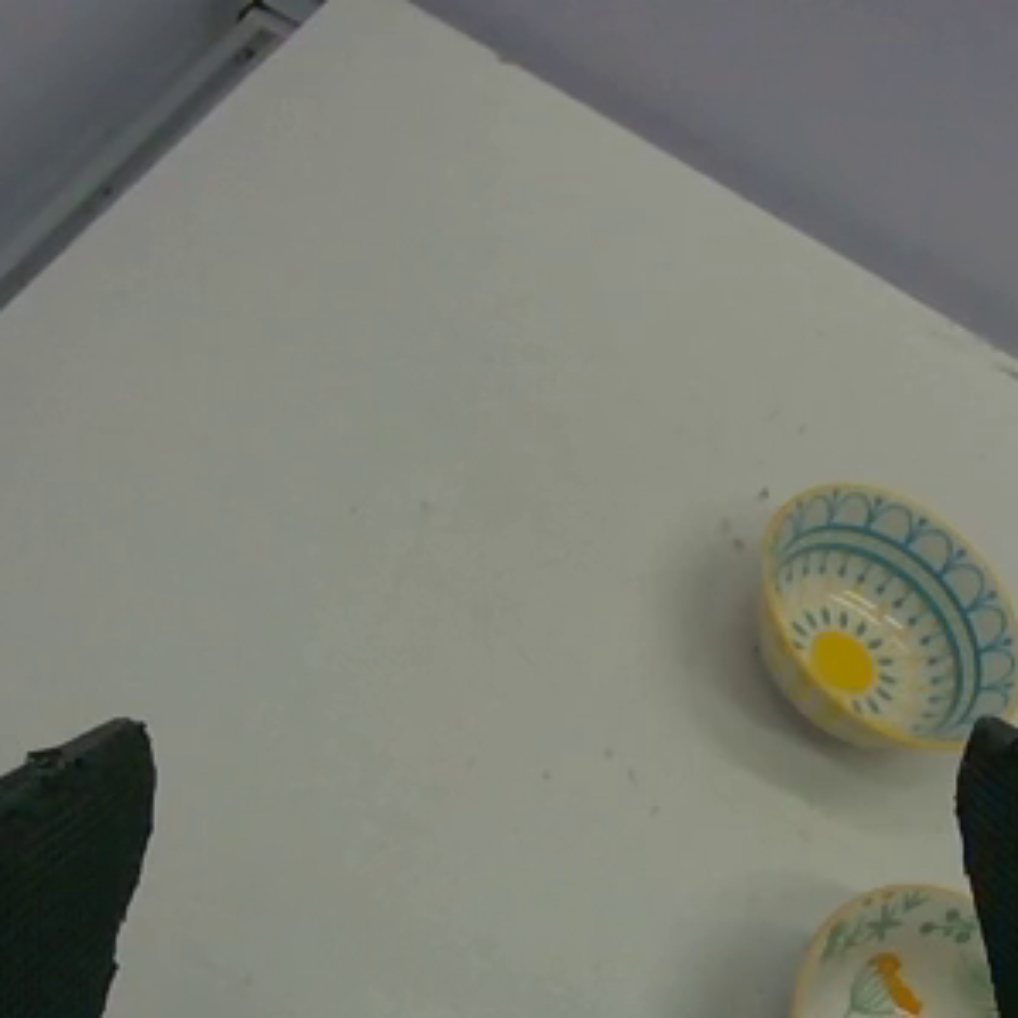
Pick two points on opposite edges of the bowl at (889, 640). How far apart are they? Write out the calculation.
Actual span: about 10.5 cm
Opposite edges: (893, 497), (893, 743)
Span in pixels = 743 - 497 = 246 px
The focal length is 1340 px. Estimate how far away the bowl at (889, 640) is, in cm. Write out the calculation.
Distance from the camera = focal length * actual span / span in pixels = 1340 * 10.5 / 246 = 57.2 cm
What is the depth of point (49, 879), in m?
0.127
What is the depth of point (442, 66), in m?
0.705
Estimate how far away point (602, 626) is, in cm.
53.9
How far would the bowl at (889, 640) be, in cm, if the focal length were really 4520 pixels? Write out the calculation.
Distance from the camera = focal length * actual span / span in pixels = 4520 * 10.5 / 246 = 192.9 cm
